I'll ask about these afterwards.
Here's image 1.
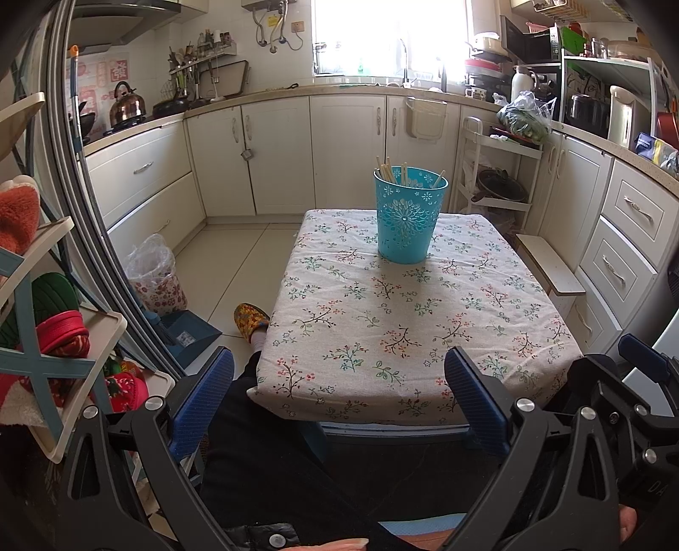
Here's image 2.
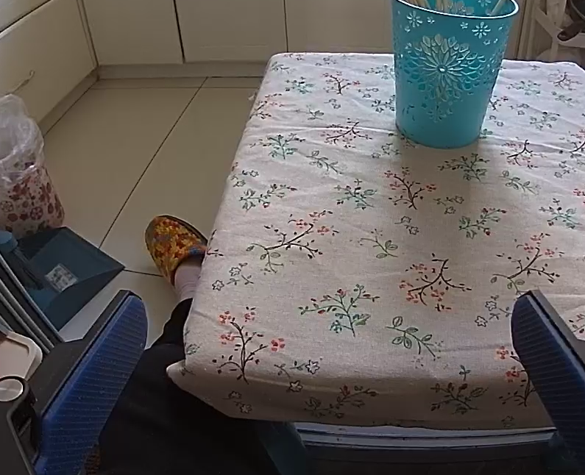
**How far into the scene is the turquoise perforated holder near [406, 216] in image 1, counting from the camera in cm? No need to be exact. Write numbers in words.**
forty-two centimetres

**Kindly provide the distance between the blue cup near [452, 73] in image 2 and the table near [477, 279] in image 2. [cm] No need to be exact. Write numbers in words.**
twenty centimetres

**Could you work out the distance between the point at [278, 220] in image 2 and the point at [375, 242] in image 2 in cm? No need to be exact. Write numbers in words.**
nine centimetres

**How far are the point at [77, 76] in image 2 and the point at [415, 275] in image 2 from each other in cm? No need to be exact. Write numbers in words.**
one hundred forty-eight centimetres

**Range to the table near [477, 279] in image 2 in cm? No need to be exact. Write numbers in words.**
thirty-five centimetres

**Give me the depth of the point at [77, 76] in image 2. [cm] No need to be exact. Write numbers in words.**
one hundred forty-one centimetres

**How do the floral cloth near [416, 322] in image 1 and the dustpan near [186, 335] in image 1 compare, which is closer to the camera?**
the floral cloth

